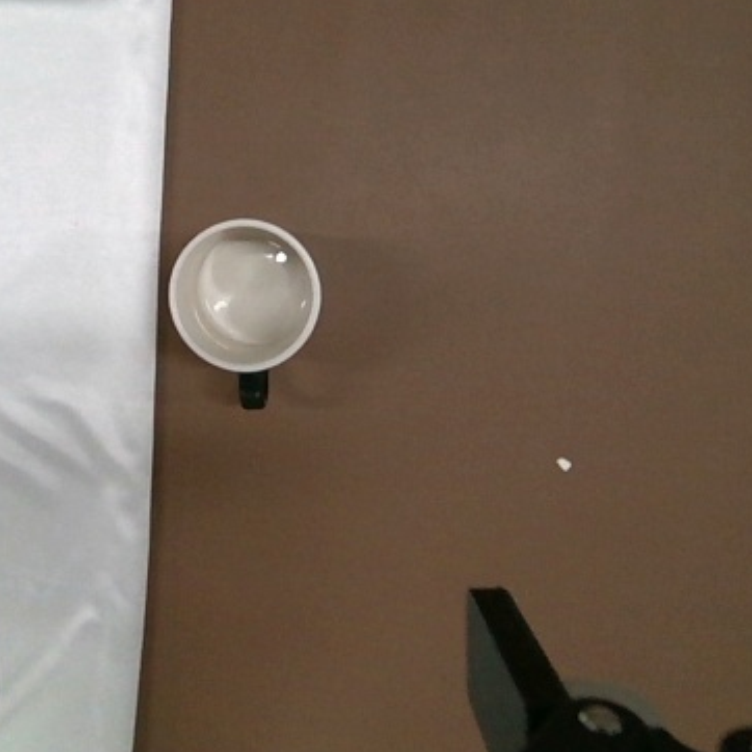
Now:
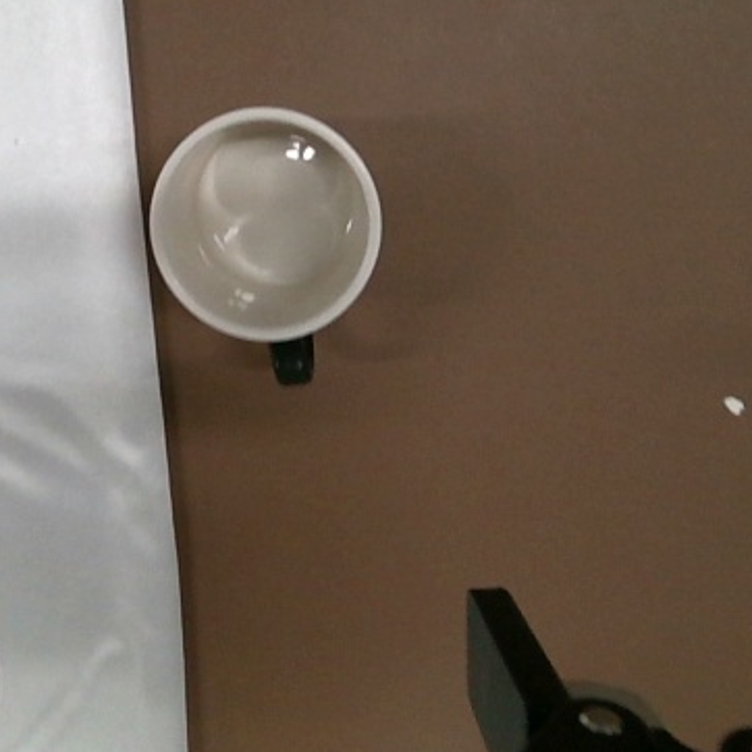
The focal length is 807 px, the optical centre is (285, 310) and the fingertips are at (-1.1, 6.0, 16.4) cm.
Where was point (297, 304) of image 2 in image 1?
[260, 355]
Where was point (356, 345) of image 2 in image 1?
[299, 395]
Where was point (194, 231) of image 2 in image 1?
[194, 301]
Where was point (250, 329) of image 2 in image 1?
[226, 363]
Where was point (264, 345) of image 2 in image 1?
[235, 377]
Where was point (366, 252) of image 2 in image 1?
[308, 320]
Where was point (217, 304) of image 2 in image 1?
[206, 346]
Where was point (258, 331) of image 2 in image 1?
[232, 365]
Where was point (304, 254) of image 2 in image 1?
[268, 321]
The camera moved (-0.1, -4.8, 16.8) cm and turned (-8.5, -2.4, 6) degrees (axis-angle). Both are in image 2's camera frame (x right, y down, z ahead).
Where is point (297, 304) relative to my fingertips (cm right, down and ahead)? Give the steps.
In image 1: (260, 355)
Lens distortion: small
Corrected for the turn = (260, 355) rotated by (8.5, 2.4, -6) degrees = (292, 236)
Shift in y = 236 − 304 = -68 px
Pixels from centre = 236 − 310 = -74 px
Depth = (focal length × move down − pixels from centre × move ahead) ÷ shift = (807 × (-4.8) − (-74) × 16.8) ÷ (-68) = (-3873.6 − (-1243.2)) ÷ (-68) = -2630.4 ÷ (-68) = 38.7 cm
Right of the camera = (x − centre x) × depth ÷ focal length = (297 − 285) × 38.7 ÷ 807 = 0.6 cm
Down from the camera = (y − centre y) × depth ÷ focal length = (304 − 310) × 38.7 ÷ 807 = -0.3 cm
Offset = (right, down, depth) − fingertips = (0.6, -0.3, 38.7) − (-1.1, 6.0, 16.4) = (1.7, -6.3, 22.3) cm
Would the fingertips close on that exact spot? no
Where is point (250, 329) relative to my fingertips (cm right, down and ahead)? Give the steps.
In image 1: (226, 363)
Lens distortion: small
Corrected for the turn = (226, 363) rotated by (8.5, 2.4, -6) degrees = (259, 247)
Shift in y = 247 − 329 = -82 px
Pixels from centre = 247 − 310 = -63 px
Depth = (focal length × move down − pixels from centre × move ahead) ÷ shift = (807 × (-4.8) − (-63) × 16.8) ÷ (-82) = (-3873.6 − (-1058.4)) ÷ (-82) = -2815.2 ÷ (-82) = 34.3 cm
Right of the camera = (x − centre x) × depth ÷ focal length = (250 − 285) × 34.3 ÷ 807 = -1.5 cm
Down from the camera = (y − centre y) × depth ÷ focal length = (329 − 310) × 34.3 ÷ 807 = 0.8 cm
Offset = (right, down, depth) − fingertips = (-1.5, 0.8, 34.3) − (-1.1, 6.0, 16.4) = (-0.4, -5.2, 17.9) cm
Would the fingertips close on that exact spot? no
